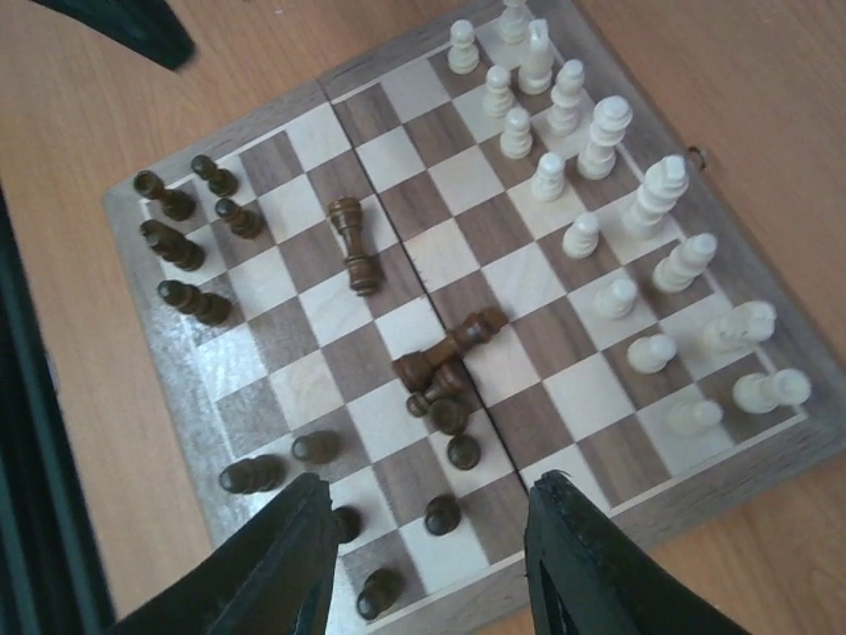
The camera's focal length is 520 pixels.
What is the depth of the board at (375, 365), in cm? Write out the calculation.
Actual size ≈ 28.6 cm
Opposite edges: (188, 460), (712, 197)
Size in pixels = √((712 − 188)² + (460 − 197)²) = 586 px
Depth = focal length × actual size ÷ size in pixels = 520 × 28.6 ÷ 586 = 25.4 cm
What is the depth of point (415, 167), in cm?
27.1
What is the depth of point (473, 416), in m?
0.24
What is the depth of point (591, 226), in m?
0.22
